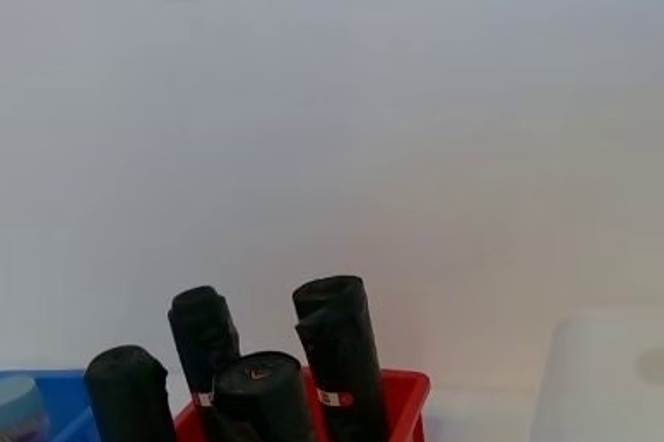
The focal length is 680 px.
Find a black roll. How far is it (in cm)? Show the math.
Position in the image: (331, 305)
Opposite edges: (319, 391), (381, 379)
Apparent size = √((381 - 319)² + (391 - 379)²) = 63 px
Actual size ≈ 4.3 cm
Distance = focal length · actual size / apparent size = 680 · 4.3 / 63 = 46.4 cm
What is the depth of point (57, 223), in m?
0.659
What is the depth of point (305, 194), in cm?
58.1
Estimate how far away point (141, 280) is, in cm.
66.4
